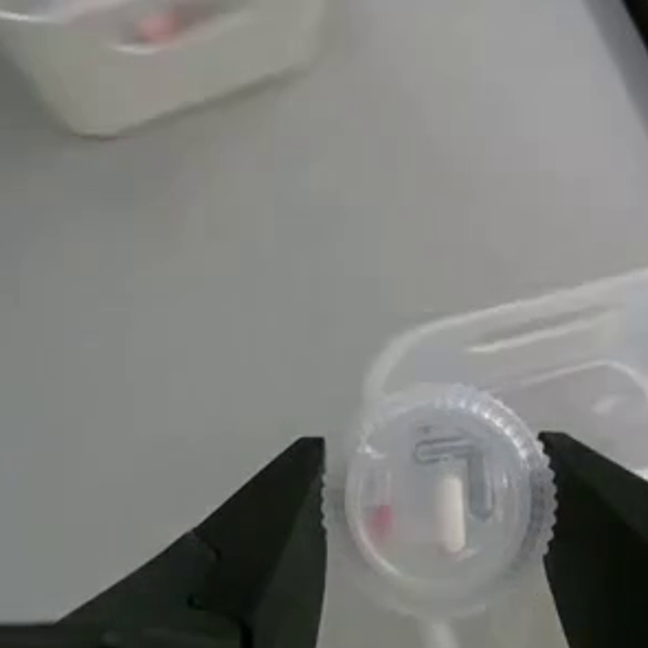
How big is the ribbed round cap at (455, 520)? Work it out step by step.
True size ~ 3.0 cm
Edge pixels: (419, 388), (479, 608)
Size in the image = sqrt((479 - 419)**2 + (608 - 388)**2) = 228 px
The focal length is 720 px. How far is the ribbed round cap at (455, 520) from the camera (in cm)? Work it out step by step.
Depth = focal length * true size / size in the image = 720 * 3.0 / 228 = 9.5 cm
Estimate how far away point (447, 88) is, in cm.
33.2
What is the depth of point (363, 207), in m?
0.310
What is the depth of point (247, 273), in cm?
29.5
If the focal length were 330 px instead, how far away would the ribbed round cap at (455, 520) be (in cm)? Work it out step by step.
Depth = focal length * true size / size in the image = 330 * 3.0 / 228 = 4.3 cm
